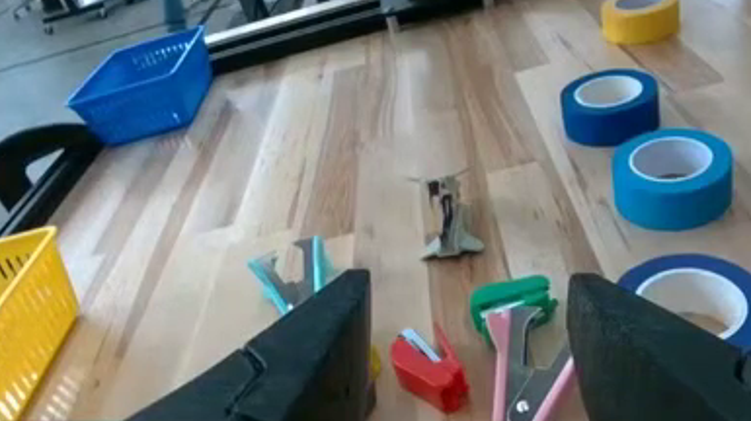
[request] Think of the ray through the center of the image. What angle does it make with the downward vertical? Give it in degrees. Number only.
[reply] 57
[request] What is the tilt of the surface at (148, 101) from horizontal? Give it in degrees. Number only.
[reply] 81
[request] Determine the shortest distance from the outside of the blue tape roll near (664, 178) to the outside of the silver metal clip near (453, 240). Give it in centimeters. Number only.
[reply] 7.5
